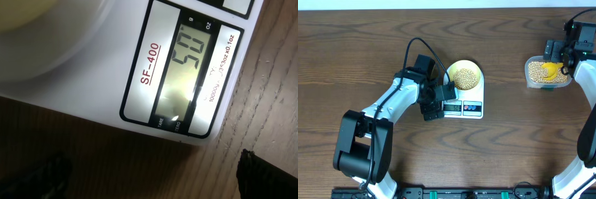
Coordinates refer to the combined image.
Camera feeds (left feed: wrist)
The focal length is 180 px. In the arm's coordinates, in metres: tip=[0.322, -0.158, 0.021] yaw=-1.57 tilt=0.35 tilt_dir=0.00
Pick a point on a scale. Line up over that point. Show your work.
Scale: at (144, 77)
Spot straight below the gripper: (154, 143)
Gap right in the image ~ -0.006 m
Gap up in the image ~ 0.045 m
Image right, in the arm's axes = (cos(yaw), sin(yaw)) = (cos(-1.57), sin(-1.57)) = (0.001, -1.000)
Image up, in the arm's axes = (-sin(yaw), cos(yaw)) = (1.000, 0.001)
Move = gap right * image right + gap up * image up = -0.006 * (0.001, -1.000) + 0.045 * (1.000, 0.001) = (0.045, 0.006) m
Goal = tip + move = (0.322, -0.158) + (0.045, 0.006) = (0.367, -0.152) m
Distance to move = sqrt(0.045**2 + 0.006**2) = 0.045 m
Lined up already (within 0.02 m)? 0.045 >= 0.02, so no
